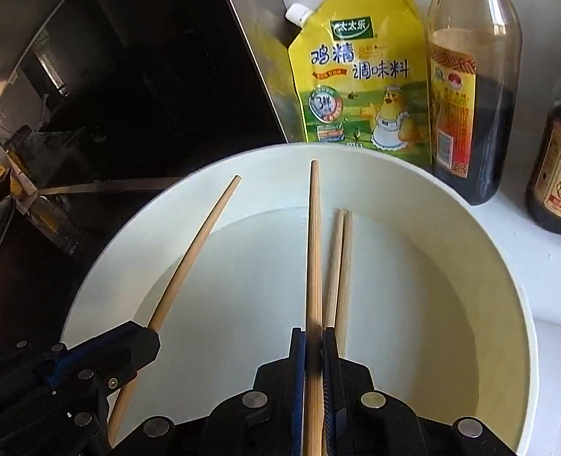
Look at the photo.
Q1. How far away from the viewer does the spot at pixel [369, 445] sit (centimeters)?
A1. 6 centimeters

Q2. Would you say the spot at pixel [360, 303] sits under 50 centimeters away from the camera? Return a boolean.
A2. True

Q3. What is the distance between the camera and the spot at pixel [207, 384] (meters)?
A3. 0.18 meters

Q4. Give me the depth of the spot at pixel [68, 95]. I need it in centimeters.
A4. 52 centimeters

